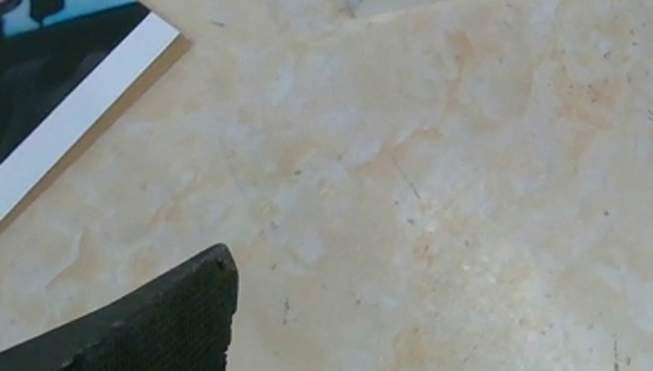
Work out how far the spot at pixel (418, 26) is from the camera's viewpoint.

Somewhere near 40 cm.

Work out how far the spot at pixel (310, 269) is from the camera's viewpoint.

Somewhere near 36 cm.

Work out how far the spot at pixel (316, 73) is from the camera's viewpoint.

Somewhere near 39 cm.

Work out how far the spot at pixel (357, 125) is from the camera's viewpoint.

Somewhere near 38 cm.

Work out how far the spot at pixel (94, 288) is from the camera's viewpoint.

Somewhere near 35 cm.

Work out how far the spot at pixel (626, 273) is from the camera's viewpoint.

Somewhere near 38 cm.

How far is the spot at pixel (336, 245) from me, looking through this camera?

Close to 37 cm.

